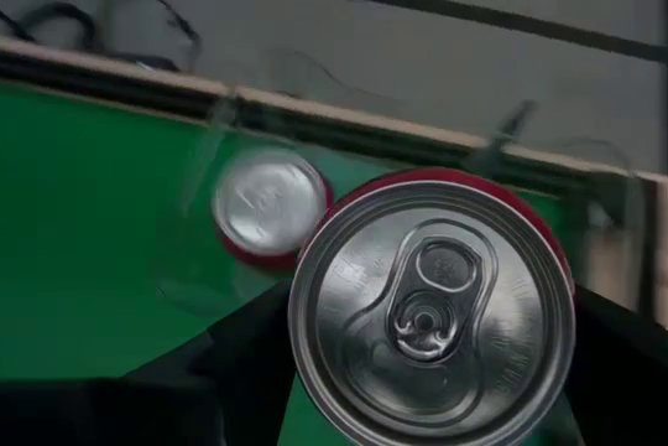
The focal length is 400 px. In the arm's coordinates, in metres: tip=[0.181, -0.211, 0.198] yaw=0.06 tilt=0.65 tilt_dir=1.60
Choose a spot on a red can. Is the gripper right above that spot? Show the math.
Red can: at (429, 309)
Where the gripper would land: (414, 293)
Gap right in the picture ~ 0.001 m
Gap up in the picture ~ -0.007 m
Picture right, in the arm's axes = (cos(yaw), sin(yaw)) = (cos(0.06), sin(0.06)) = (0.998, 0.060)
Picture up, in the arm's axes = (-sin(yaw), cos(yaw)) = (-0.060, 0.998)
Move = gap right * picture right + gap up * picture up = 0.001 * (0.998, 0.060) + (-0.007) * (-0.060, 0.998) = (0.001, -0.007) m
Goal = tip + move = (0.181, -0.211) + (0.001, -0.007) = (0.182, -0.218) m
Distance to move = sqrt(0.001**2 + (-0.007)**2) = 0.007 m
Lined up (within 0.02 m)? 0.007 < 0.02, so yes
